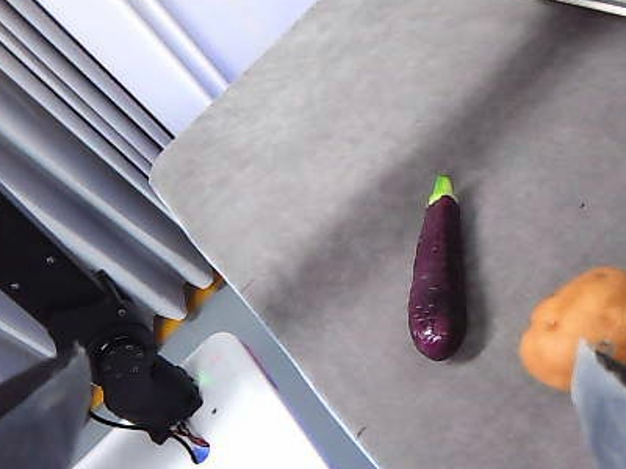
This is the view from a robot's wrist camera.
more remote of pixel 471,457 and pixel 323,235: pixel 323,235
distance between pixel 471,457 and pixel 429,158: 295 millimetres
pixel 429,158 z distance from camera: 673 millimetres
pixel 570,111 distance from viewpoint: 608 millimetres
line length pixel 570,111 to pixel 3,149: 1279 millimetres
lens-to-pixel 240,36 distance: 1632 millimetres
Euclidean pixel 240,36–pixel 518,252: 1220 millimetres
